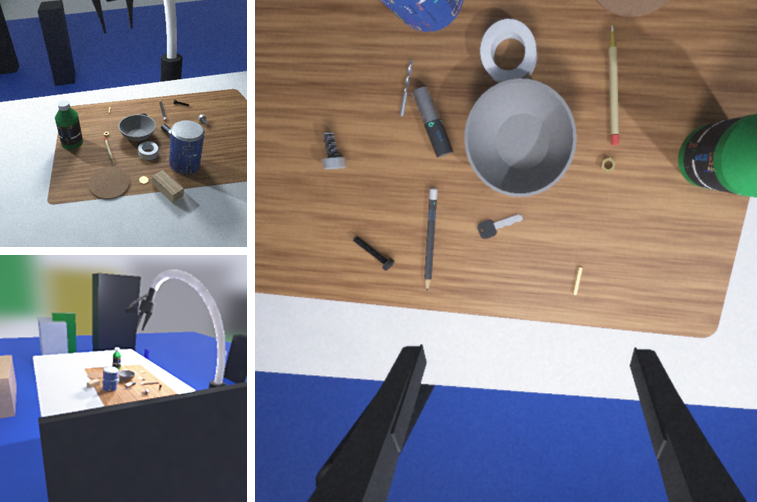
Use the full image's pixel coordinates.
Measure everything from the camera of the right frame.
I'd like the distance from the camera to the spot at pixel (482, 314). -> around 40.7 cm
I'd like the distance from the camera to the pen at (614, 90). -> around 31.9 cm
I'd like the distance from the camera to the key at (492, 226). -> around 37.4 cm
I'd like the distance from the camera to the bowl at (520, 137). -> around 34.5 cm
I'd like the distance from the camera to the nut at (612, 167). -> around 33.8 cm
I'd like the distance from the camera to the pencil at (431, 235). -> around 38.0 cm
